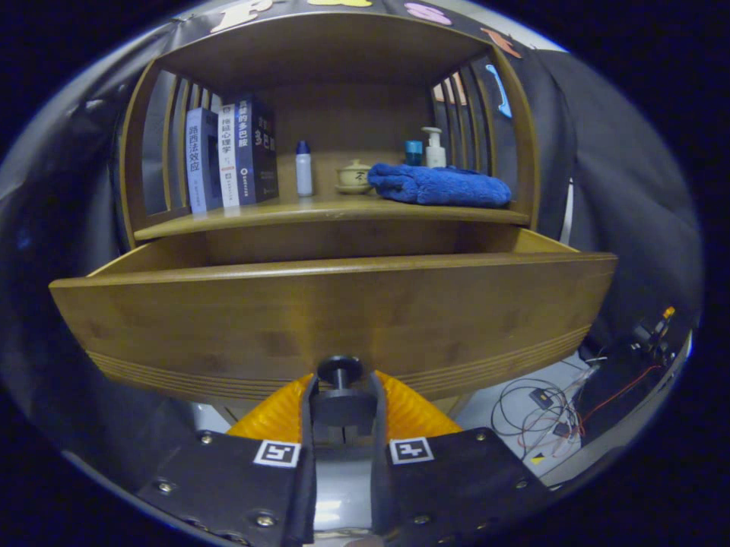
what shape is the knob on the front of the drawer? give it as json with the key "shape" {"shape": "round"}
Guess how far the folded blue towel at (439, 184) is from the lens. About 0.271m.
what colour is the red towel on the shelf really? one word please blue
Who's closer to the camera, the spot at (258, 208) or the little lidded cup at (353, 176)? The spot at (258, 208).
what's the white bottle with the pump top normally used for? dispensing liquid like soap or lotion
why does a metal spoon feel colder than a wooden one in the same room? metal conducts heat away from your hand faster than wood does.
Which is the more faraway one, the spot at (309, 215) or the small white bottle at (304, 169)? The small white bottle.
